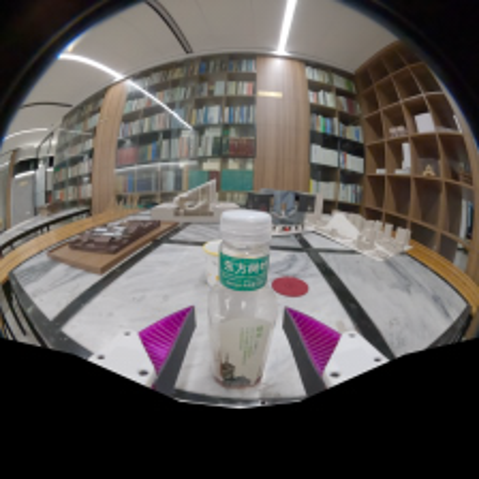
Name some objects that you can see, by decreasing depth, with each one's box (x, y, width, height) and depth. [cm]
- book: [212, 137, 10, 19]; 228.3 cm
- book: [229, 137, 11, 19]; 227.0 cm
- wooden bookshelf: [115, 53, 142, 150]; 224.4 cm
- wooden bookshelf: [306, 62, 72, 152]; 210.6 cm
- book: [214, 81, 11, 15]; 204.7 cm
- white architectural model: [152, 180, 88, 42]; 107.9 cm
- white architectural model: [316, 212, 95, 49]; 70.1 cm
- brown architectural model: [68, 220, 92, 34]; 54.0 cm
- red round coaster: [272, 278, 36, 19]; 41.7 cm
- white cup: [203, 240, 19, 47]; 39.2 cm
- clear plastic bottle: [207, 210, 71, 177]; 13.9 cm

